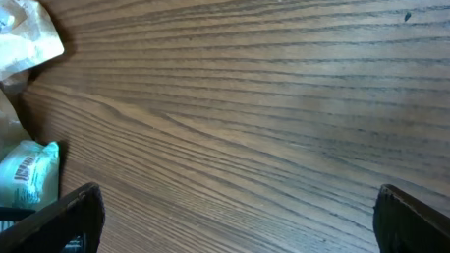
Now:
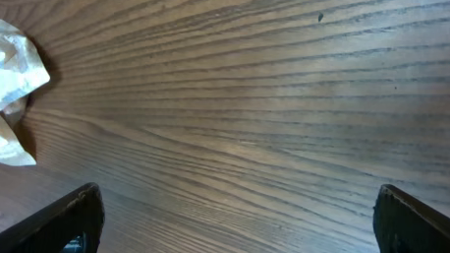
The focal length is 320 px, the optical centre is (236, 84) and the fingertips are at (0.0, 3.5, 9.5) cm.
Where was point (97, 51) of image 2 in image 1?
[124, 26]
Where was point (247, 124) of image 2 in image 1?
[299, 125]
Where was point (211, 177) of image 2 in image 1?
[247, 179]
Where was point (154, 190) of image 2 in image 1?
[174, 185]
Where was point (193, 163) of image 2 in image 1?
[226, 161]
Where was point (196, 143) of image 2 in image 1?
[234, 139]
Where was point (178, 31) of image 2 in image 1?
[228, 15]
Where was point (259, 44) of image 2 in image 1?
[328, 39]
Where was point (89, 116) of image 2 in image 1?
[105, 97]
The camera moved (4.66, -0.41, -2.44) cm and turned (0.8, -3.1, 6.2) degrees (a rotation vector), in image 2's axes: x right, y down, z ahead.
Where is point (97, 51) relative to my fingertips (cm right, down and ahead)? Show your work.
Same point in image 1: (124, 26)
Lens distortion: small
Corrected for the turn = (124, 26) rotated by (-0.8, 3.1, -6.2) degrees = (138, 43)
Shift in x = 138 - 97 = 41 px
Pixels from centre = 138 - 236 = -98 px
Depth = (focal length * move right - pixels from centre * move ahead) / shift = (320 * 4.66 - (-98) * (-2.44)) / 41 = (1491.2 - 239.12) / 41 = 1252.08 / 41 = 30.5 cm
Right of the camera ≈ -13.4 cm
Down from the camera ≈ -3.1 cm
Offset = (right, down, depth) - fingertips = (-13.4, -3.1, 30.5) - (0.0, 3.5, 9.5) = (-13.4, -6.6, 21.0) cm
Would the fingertips close on that exact spot? no
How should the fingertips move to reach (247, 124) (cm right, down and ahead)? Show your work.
Same point in image 1: (299, 125)
Lens distortion: small
Corrected for the turn = (299, 125) rotated by (-0.8, 3.1, -6.2) degrees = (322, 122)
Shift in x = 322 - 247 = 75 px
Pixels from centre = 322 - 236 = 86 px
Depth = (focal length * move right - pixels from centre * move ahead) / shift = (320 * 4.66 - 86 * (-2.44)) / 75 = (1491.2 - (-209.84)) / 75 = 1701.04 / 75 = 22.7 cm
Right of the camera = (x - centre x) * depth / focal length = (247 - 236) * 22.7 / 320 = 0.8 cm
Down from the camera = (y - centre y) * depth / focal length = (124 - 84) * 22.7 / 320 = 2.8 cm
Offset = (right, down, depth) - fingertips = (0.8, 2.8, 22.7) - (0.0, 3.5, 9.5) = (0.8, -0.7, 13.2) cm
Would the fingertips close on that exact spot? no
